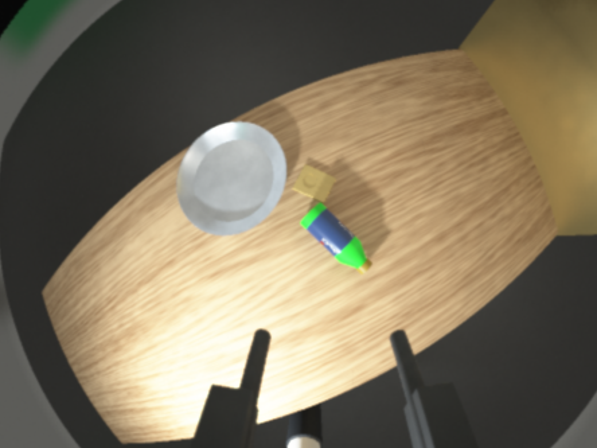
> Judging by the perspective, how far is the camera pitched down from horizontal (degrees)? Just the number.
84
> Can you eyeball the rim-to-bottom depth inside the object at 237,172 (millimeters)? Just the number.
26
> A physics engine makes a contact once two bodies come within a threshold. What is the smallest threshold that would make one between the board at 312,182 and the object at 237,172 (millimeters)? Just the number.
24
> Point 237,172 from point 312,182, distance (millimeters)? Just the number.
154
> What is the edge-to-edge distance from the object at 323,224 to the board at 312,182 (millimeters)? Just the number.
10
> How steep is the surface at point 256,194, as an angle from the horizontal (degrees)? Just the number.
0
